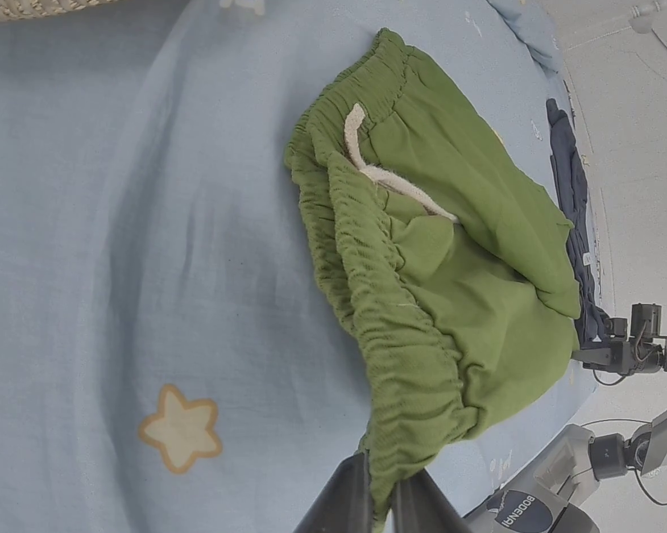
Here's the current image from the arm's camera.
### depth from camera for the surface at (283,321)
A. 145 mm
B. 278 mm
C. 76 mm
D. 40 mm
A

### depth from camera for the surface at (206,337)
A. 60 mm
B. 124 mm
C. 86 mm
D. 178 mm
B

### depth from camera for the surface at (504,230)
A. 868 mm
B. 403 mm
C. 188 mm
D. 1866 mm
C

### depth from camera for the surface at (186,338)
A. 119 mm
B. 211 mm
A

